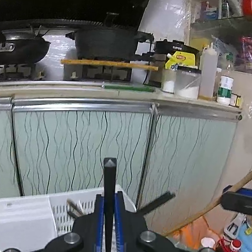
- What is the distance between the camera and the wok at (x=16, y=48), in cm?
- 61.3 cm
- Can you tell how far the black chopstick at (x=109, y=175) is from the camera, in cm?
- 9.7 cm
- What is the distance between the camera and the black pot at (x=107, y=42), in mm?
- 750 mm
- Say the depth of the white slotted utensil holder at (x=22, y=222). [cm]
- 22.5 cm
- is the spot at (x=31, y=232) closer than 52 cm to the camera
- Yep
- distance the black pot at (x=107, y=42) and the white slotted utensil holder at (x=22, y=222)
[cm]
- 71.8 cm
